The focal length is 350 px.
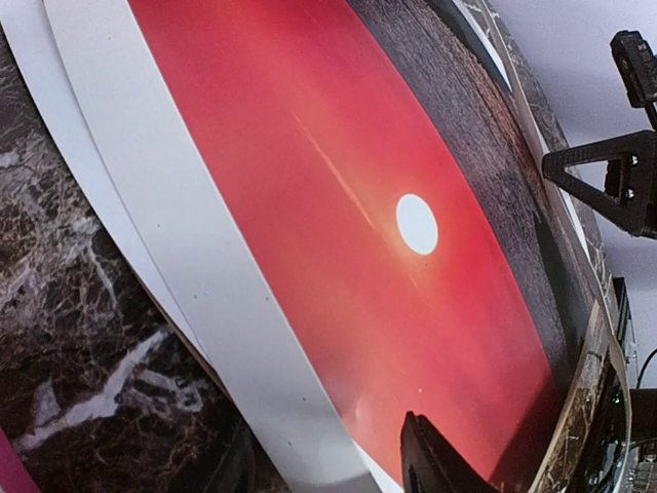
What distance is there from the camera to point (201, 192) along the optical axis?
9.7cm

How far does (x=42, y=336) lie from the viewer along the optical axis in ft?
0.23

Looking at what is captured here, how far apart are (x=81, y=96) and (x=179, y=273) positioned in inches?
2.46

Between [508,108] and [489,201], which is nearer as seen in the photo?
[489,201]

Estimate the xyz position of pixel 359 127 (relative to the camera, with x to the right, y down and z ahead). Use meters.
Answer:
(0.016, -0.048, 0.135)

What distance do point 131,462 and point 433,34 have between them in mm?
257

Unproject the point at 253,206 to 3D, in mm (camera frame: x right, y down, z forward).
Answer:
(-20, -12, 105)

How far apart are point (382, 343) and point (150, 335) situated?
0.08 metres

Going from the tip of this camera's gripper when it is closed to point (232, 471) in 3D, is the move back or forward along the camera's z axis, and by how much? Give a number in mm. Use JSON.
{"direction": "back", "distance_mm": 23}

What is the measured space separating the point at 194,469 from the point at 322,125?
0.12m

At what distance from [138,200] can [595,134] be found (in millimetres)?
481

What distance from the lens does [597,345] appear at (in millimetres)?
281

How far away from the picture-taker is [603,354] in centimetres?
29.2

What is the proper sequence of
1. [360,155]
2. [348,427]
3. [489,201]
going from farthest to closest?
[489,201] > [360,155] > [348,427]

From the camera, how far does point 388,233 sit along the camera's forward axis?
0.13 meters

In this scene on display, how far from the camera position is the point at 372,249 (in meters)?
0.13

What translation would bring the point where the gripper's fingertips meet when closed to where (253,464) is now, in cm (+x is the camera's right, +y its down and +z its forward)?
(-2.2, 1.1, -0.1)

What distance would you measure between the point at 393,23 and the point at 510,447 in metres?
0.25

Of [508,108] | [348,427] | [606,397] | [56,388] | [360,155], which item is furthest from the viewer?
[606,397]

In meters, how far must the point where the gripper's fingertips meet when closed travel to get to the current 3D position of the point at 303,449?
0.01

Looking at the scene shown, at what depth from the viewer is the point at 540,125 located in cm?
26.8

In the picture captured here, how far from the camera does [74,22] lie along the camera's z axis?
0.08 m

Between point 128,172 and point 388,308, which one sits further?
point 388,308

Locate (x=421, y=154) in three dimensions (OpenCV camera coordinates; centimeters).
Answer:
(4.7, -4.3, 15.4)

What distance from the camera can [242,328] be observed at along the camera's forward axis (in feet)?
0.32

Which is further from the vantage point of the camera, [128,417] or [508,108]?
[508,108]

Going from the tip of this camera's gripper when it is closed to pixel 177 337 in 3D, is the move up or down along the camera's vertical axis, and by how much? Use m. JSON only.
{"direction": "up", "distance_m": 0.029}
